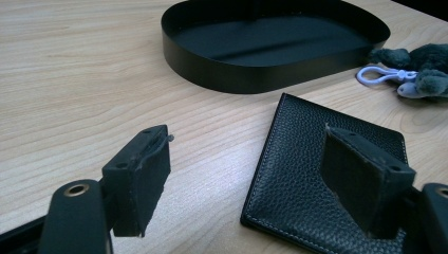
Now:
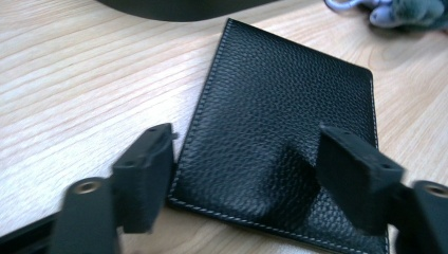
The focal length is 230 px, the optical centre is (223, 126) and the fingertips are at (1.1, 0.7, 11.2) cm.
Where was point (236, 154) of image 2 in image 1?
[294, 189]
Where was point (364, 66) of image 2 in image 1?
[395, 129]
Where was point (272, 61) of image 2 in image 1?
[317, 124]
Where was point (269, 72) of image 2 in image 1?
[316, 131]
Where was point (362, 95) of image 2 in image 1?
[395, 153]
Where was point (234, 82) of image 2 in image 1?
[289, 137]
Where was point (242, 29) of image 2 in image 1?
[294, 100]
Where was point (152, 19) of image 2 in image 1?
[225, 92]
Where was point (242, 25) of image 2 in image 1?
[293, 98]
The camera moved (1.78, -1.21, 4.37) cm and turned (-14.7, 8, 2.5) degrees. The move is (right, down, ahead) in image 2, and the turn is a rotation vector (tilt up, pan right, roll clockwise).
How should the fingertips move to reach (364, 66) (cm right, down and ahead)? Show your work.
In image 1: (395, 129)
Lens distortion: small, but the point shifts too little to triangulate reliably
Estimated depth ≈ 17.3 cm
Right of the camera = (x − centre x) × depth / focal length = (364 − 223) × 17.3 / 230 = 10.6 cm
Down from the camera = (y − centre y) × depth / focal length = (66 − 126) × 17.3 / 230 = -4.5 cm
From the fingertips = (right, down, depth) − fingertips = (10.6, -4.5, 17.3) − (1.1, 0.7, 11.2) = (9.5, -5.2, 6.1) cm
Would closing now pinch that exact spot? no
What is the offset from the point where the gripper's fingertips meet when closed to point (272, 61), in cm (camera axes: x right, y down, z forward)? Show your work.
In image 1: (317, 124)
Lens distortion: small, but the point shifts too little to triangulate reliably
Estimated depth ≈ 13.2 cm
Right of the camera = (x − centre x) × depth / focal length = (272 − 223) × 13.2 / 230 = 2.8 cm
Down from the camera = (y − centre y) × depth / focal length = (61 − 126) × 13.2 / 230 = -3.7 cm
From the fingertips = (right, down, depth) − fingertips = (2.8, -3.7, 13.2) − (1.1, 0.7, 11.2) = (1.7, -4.4, 2.0) cm
Would closing now pinch that exact spot? no
